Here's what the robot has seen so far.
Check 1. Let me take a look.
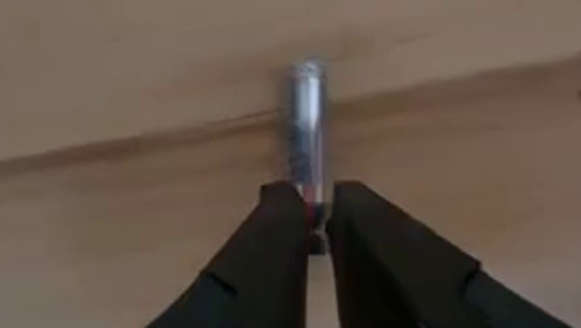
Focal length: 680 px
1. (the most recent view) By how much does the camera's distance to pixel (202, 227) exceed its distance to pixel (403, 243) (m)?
About 0.080 meters
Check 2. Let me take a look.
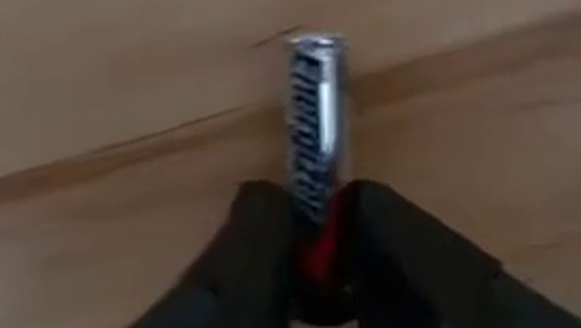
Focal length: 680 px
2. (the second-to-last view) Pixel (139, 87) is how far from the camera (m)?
About 0.158 meters
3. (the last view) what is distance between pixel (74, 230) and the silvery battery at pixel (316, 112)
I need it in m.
About 0.043 meters
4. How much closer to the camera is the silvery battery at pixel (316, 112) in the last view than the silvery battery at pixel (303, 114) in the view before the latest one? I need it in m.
0.065 meters
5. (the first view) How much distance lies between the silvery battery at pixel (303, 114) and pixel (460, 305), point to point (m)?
About 0.095 meters
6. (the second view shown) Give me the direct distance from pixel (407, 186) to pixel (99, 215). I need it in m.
About 0.048 meters
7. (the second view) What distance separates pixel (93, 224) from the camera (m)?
About 0.106 meters
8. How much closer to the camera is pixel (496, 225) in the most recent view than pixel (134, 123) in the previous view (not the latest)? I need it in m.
0.057 meters
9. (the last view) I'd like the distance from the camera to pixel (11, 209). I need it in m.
About 0.107 meters
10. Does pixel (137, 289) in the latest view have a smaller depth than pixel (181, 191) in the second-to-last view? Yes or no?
Yes
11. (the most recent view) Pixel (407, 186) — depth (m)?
About 0.102 meters
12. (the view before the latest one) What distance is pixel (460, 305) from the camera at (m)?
About 0.068 meters
